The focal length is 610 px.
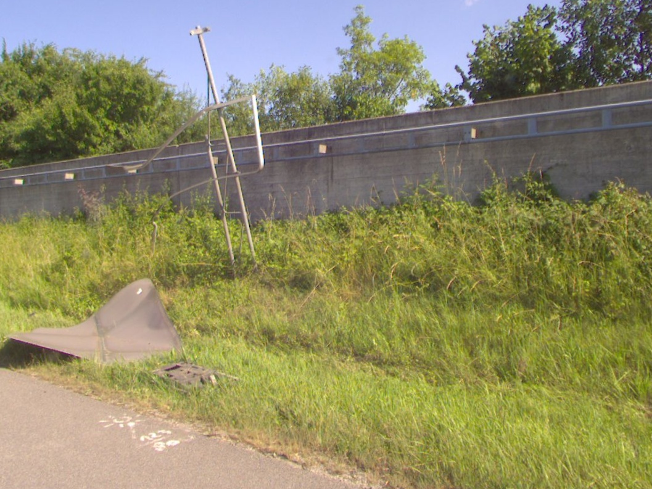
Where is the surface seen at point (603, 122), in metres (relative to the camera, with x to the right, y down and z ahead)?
(3.31, -1.42, 7.55)

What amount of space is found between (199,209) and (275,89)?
276cm

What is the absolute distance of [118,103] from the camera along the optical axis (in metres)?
16.1

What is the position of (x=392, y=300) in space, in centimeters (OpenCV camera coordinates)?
(79, 64, 747)

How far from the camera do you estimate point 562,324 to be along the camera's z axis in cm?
633

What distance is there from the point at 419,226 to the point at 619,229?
8.01 ft

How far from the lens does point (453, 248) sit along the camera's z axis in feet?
24.3

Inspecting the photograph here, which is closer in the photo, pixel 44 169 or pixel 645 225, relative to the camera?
pixel 645 225

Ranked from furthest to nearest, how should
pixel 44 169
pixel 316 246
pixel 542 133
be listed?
pixel 44 169
pixel 316 246
pixel 542 133

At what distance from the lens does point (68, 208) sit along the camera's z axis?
1452cm

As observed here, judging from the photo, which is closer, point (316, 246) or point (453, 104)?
point (316, 246)

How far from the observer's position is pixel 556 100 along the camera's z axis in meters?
7.85

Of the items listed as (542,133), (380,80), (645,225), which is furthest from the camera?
(380,80)

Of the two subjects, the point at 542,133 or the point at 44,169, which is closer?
the point at 542,133

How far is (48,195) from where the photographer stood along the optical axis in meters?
15.0

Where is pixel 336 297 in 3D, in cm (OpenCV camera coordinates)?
(12, 64, 773)

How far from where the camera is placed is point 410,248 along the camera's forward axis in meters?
7.94

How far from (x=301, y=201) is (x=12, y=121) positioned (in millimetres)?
13479

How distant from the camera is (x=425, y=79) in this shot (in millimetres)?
13079

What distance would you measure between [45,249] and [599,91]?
1070 centimetres

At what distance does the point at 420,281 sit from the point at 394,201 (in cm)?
201

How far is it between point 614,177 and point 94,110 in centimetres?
1304

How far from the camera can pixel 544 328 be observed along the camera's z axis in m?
6.37
